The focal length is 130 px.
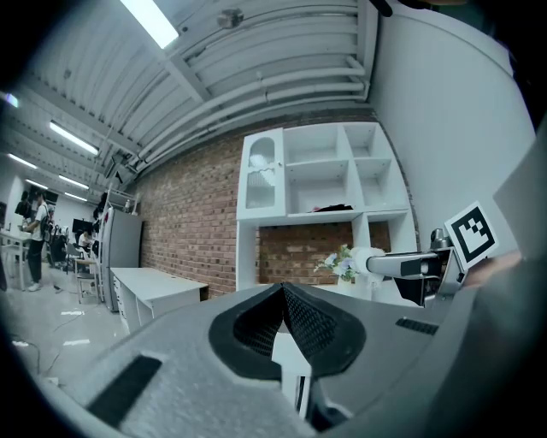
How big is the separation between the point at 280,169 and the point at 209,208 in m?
0.842

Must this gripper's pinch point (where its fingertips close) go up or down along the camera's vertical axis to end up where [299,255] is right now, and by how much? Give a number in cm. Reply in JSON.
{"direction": "down", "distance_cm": 20.1}

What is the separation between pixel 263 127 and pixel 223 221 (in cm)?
108.9

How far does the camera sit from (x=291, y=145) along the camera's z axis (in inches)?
36.89

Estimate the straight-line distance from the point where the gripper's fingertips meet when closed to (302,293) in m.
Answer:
0.025

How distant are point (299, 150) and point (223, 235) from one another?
38.27 inches

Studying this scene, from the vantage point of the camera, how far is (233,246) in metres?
1.031

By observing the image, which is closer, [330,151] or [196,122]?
[330,151]

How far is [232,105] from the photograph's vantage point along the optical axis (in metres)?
1.058

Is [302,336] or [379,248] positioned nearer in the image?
[302,336]

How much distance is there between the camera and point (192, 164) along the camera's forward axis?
56.07 inches

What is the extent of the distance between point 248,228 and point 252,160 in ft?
1.467

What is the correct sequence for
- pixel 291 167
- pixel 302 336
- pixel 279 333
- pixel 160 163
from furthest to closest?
pixel 160 163
pixel 291 167
pixel 279 333
pixel 302 336

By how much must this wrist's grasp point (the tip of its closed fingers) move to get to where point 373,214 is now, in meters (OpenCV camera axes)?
(0.475, -0.079, 0.449)

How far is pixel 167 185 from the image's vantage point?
1.500m

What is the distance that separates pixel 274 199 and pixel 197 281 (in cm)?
107.6

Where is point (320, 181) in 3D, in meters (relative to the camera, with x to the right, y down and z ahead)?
(0.317, -0.274, 0.894)

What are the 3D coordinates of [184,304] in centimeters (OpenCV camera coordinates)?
(-69.3, 63.8, 74.6)

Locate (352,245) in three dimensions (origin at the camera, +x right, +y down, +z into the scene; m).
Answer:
(0.521, 0.182, 0.802)

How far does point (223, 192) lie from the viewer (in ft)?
3.859

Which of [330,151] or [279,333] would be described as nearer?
[279,333]

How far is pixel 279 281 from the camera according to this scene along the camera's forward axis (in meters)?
0.884

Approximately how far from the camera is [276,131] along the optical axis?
0.785 m

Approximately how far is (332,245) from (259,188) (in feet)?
2.015

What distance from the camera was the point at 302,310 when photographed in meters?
0.078

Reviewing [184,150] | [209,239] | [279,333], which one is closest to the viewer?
[279,333]

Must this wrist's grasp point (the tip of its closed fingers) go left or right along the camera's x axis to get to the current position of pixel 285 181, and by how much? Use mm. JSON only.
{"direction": "right", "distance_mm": 46}
